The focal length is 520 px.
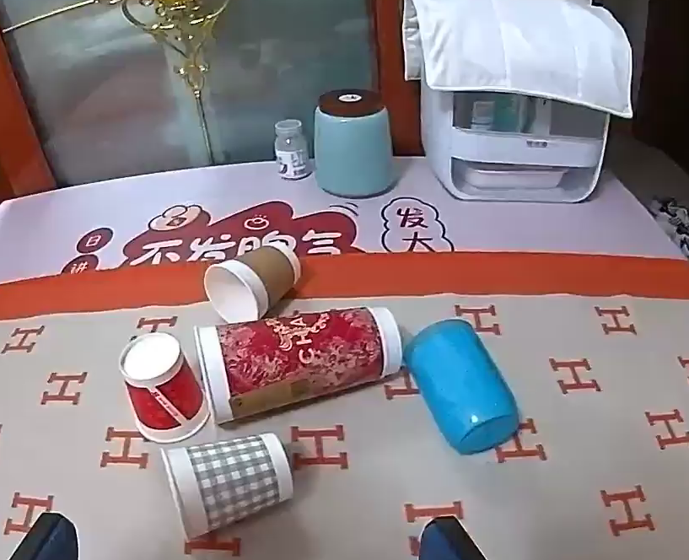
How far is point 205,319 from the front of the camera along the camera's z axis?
1.761ft

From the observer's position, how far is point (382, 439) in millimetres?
418

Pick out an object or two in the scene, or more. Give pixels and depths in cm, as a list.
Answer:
- grey checked cup (229, 481): 32.6 cm
- tall red patterned cup (298, 361): 40.5 cm
- brown cup (250, 288): 48.7 cm
- blue plastic cup (462, 386): 39.7 cm
- small red cup (158, 386): 38.1 cm

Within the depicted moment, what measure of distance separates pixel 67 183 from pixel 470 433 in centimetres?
85.5

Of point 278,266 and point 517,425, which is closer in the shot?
point 517,425

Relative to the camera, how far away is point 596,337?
0.514 meters

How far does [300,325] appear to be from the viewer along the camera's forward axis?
42.1cm

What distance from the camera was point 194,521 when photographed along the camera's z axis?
0.310 m

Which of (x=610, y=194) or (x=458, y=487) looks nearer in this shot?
(x=458, y=487)

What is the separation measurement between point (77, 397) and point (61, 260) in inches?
10.94

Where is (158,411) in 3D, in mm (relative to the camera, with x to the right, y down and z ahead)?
(-152, 106, 394)

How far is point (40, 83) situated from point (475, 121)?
706 mm

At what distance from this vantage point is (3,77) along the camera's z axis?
2.299 feet

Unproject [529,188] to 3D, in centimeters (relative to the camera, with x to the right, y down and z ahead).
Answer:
(27.1, -14.2, 72.0)

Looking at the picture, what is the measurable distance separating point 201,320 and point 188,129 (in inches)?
17.98

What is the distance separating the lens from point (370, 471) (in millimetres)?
394

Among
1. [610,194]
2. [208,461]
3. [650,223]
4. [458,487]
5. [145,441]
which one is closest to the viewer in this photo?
[208,461]

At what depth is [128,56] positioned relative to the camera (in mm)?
753
